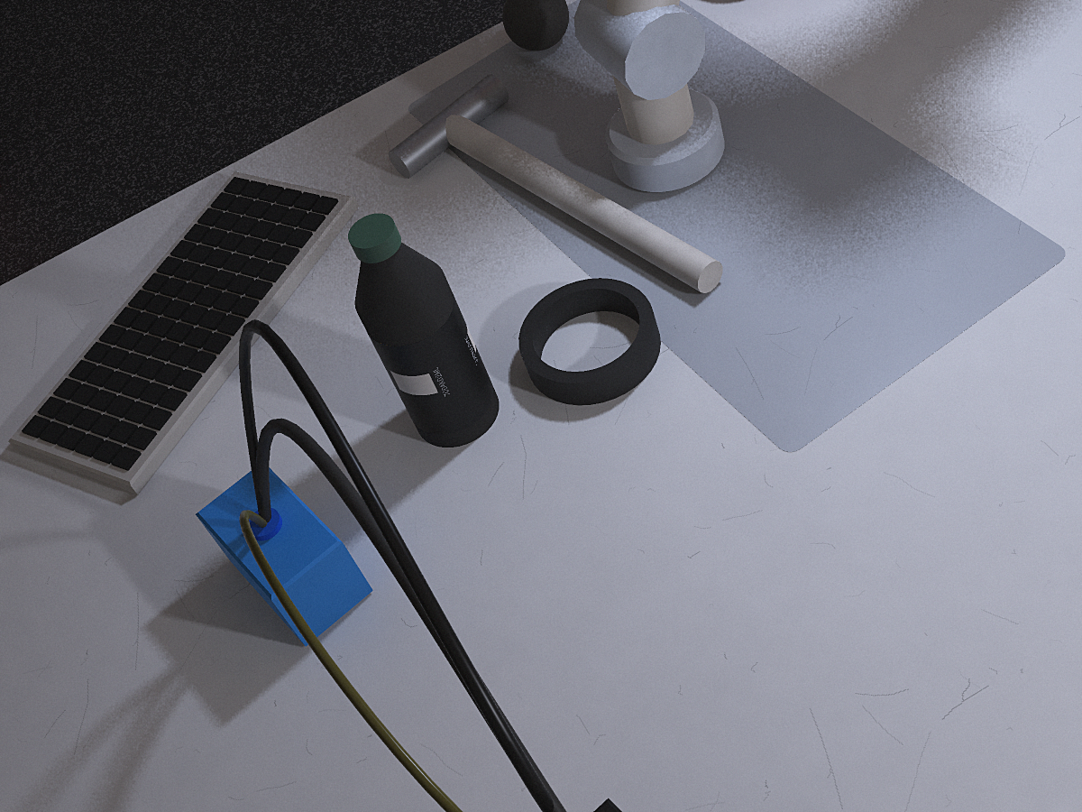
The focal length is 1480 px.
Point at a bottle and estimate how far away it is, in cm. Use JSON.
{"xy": [421, 336], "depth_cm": 93.5}
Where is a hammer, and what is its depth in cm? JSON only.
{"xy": [548, 183], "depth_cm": 112.9}
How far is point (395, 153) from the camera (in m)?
1.195
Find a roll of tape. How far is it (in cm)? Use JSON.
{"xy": [606, 375], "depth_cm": 99.2}
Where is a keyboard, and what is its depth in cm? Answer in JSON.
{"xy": [182, 330], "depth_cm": 114.0}
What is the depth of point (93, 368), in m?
1.140
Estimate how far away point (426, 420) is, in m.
1.000
